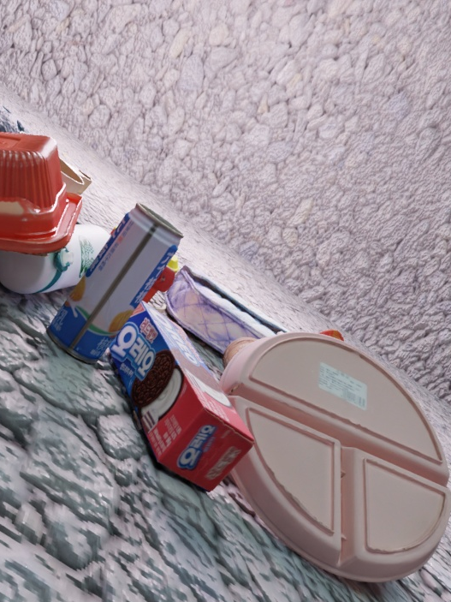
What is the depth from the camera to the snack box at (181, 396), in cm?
65.4
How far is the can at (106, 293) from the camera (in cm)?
66.5
